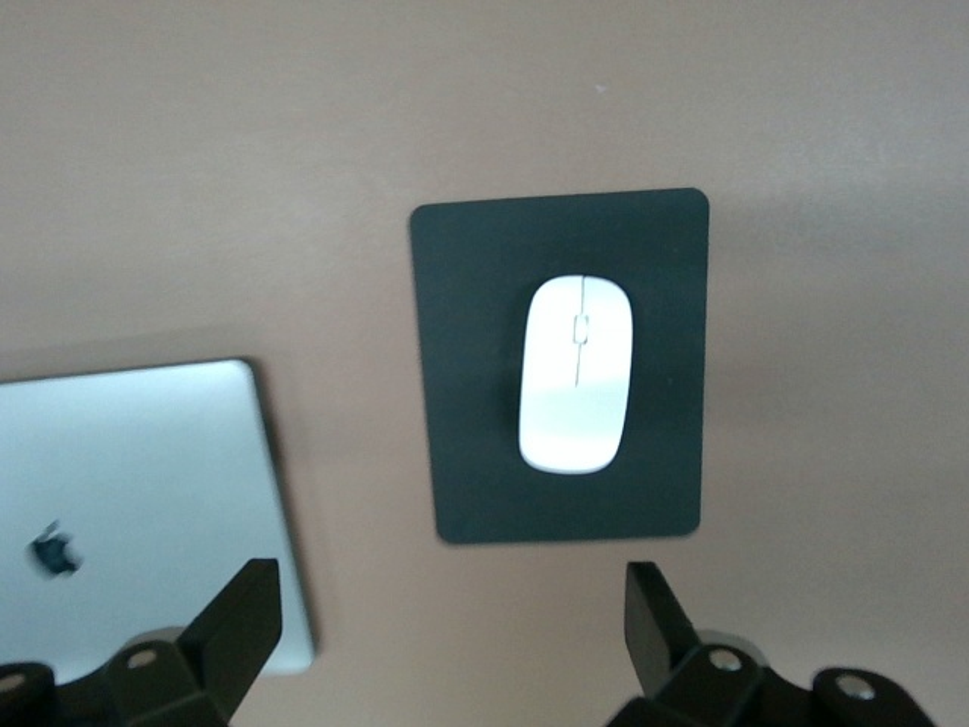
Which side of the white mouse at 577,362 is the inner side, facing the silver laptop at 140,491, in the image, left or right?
left
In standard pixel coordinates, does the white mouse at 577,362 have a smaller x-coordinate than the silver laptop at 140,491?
no
